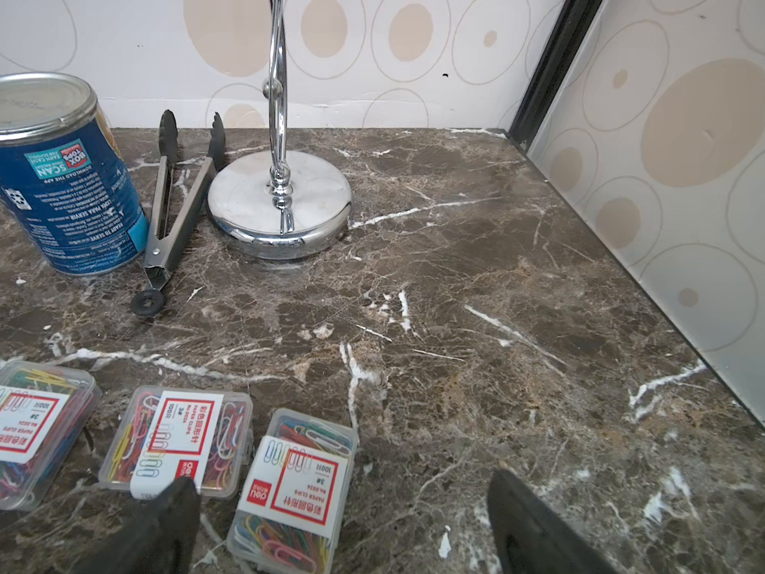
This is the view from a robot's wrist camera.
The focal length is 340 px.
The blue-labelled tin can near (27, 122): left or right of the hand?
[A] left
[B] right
[A] left
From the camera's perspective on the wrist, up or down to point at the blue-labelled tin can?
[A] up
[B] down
[A] up
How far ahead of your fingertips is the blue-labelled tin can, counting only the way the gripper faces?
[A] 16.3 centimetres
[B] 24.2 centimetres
[A] 16.3 centimetres
